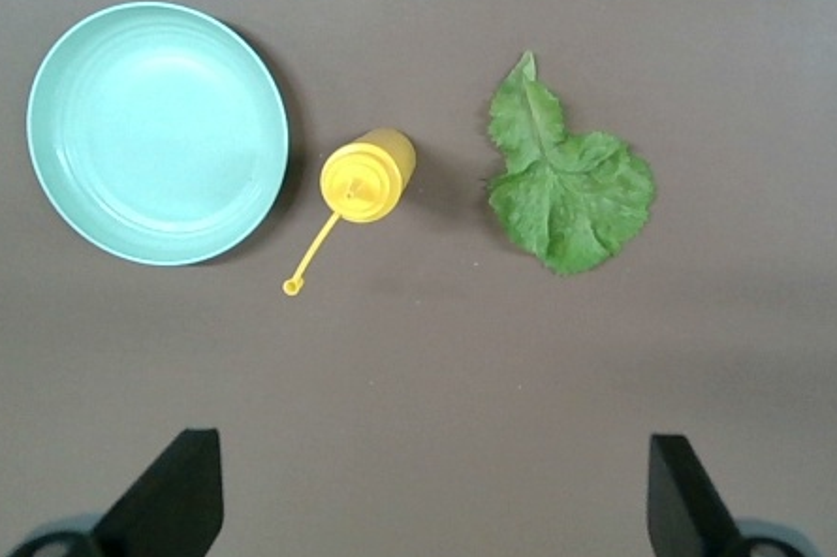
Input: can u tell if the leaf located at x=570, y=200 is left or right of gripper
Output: My answer: right.
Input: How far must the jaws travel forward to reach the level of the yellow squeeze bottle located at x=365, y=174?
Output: 26.1 cm or so.
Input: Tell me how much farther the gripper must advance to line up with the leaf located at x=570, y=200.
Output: About 39.9 cm.
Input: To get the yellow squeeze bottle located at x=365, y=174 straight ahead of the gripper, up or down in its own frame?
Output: Move the gripper up.
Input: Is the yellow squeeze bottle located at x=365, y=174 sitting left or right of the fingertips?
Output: That's left.
